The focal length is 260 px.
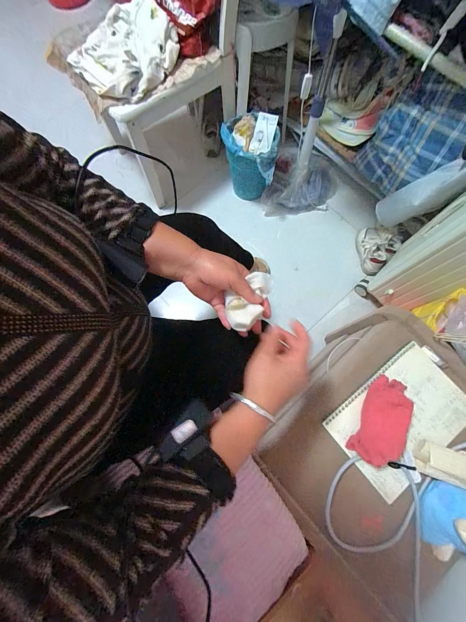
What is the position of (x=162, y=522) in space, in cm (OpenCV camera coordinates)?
(-6.8, 20.7, 25.3)

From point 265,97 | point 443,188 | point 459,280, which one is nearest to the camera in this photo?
point 459,280

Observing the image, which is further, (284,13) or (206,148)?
(206,148)

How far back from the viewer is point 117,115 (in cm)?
77.2

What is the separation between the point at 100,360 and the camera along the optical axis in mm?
236

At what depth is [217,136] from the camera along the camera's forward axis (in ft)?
3.68

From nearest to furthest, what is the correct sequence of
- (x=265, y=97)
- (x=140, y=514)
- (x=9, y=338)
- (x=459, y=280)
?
(x=9, y=338)
(x=140, y=514)
(x=459, y=280)
(x=265, y=97)

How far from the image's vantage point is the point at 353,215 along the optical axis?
1.06 meters

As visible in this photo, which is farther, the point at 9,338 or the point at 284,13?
the point at 284,13

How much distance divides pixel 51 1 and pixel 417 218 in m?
2.21

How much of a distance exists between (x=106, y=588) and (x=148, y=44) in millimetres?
1098

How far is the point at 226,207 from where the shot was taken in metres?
1.21

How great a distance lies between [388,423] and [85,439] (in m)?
0.46

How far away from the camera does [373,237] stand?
992 mm

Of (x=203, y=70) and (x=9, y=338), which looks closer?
(x=9, y=338)

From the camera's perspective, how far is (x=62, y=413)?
198mm

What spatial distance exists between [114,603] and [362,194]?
1249mm

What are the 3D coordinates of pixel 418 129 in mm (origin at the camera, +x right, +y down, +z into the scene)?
(542, -530, 764)

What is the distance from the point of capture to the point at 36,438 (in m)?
0.18

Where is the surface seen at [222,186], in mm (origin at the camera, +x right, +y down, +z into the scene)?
(-47, -570, 1205)

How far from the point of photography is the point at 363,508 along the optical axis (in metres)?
0.46

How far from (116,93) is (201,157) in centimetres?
50.0

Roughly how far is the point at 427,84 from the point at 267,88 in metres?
0.60
